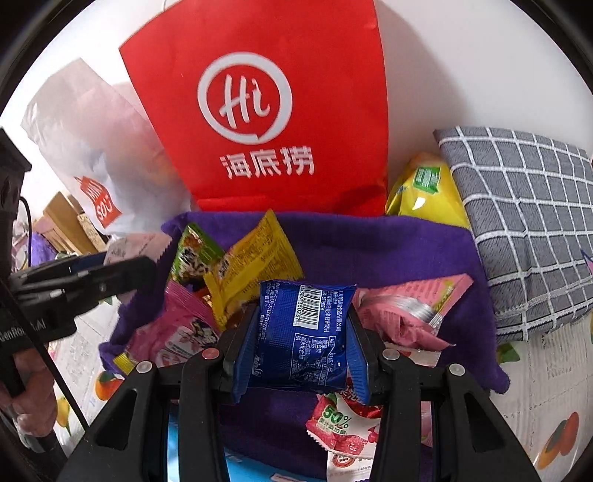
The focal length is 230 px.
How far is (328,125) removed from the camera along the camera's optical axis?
158 millimetres

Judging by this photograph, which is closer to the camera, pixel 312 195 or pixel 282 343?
pixel 282 343

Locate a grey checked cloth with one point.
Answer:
(526,223)

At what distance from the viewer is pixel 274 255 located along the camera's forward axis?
180mm

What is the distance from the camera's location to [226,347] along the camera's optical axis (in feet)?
0.266

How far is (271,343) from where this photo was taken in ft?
0.329

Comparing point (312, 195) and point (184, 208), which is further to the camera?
point (184, 208)

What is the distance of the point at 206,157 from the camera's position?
203 millimetres

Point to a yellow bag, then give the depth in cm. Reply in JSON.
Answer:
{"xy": [423, 189], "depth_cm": 19.9}

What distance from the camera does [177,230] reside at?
254 mm

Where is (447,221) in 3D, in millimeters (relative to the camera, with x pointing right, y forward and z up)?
(138, 183, 29)

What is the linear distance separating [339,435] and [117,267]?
0.504ft

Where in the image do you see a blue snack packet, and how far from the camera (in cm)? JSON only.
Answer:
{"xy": [302, 334], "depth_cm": 10.2}

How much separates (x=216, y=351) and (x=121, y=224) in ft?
1.007

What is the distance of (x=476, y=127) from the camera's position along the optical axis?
17.8 cm

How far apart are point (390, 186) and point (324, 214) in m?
0.115

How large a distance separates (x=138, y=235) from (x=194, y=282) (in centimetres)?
8.4

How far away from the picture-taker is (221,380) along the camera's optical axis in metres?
0.067

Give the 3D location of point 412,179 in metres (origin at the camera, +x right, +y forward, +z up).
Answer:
(0.113, 0.205, 0.074)
